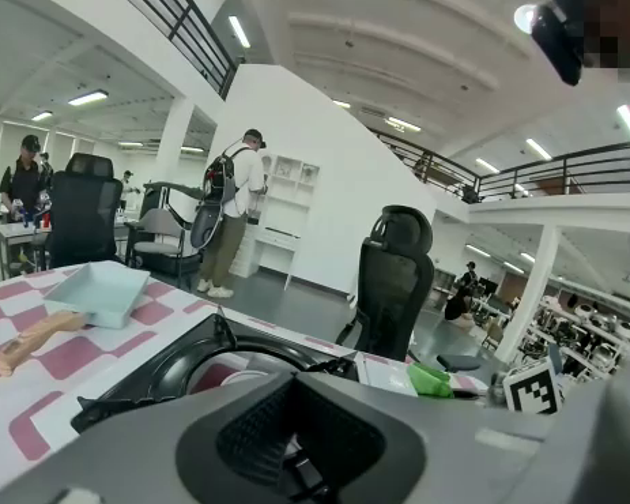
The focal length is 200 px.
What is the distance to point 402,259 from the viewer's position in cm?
70.6

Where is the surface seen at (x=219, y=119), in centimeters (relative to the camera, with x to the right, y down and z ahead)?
(-156.8, -233.5, 302.2)

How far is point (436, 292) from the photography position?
533.8cm

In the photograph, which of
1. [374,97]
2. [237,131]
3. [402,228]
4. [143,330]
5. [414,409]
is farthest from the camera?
[374,97]

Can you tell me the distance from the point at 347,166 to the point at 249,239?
1854 millimetres

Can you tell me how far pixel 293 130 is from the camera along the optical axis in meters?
3.034

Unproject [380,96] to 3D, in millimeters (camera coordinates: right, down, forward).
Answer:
(2154, -5002, 5743)

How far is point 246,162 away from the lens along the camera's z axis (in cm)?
179.2

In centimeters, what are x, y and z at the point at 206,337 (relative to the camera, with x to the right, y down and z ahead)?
(-12.6, 9.8, 20.4)

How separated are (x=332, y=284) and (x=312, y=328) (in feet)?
4.445

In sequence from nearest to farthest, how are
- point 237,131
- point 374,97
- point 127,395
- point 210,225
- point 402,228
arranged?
1. point 127,395
2. point 402,228
3. point 210,225
4. point 237,131
5. point 374,97

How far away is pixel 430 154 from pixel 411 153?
555 millimetres

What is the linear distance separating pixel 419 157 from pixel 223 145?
4.585 m

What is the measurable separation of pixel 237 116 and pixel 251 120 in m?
0.272

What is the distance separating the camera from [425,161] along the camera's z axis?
478.4 centimetres

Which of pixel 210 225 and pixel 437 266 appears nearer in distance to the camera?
pixel 210 225

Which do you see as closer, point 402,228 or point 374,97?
point 402,228

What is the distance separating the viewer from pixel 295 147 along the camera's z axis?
305.9 centimetres

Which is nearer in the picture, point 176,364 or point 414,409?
point 414,409

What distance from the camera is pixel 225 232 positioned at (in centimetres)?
187.0

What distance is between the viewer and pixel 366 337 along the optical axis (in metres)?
0.817

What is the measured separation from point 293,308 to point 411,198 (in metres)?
2.554

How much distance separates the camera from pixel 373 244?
0.851 m
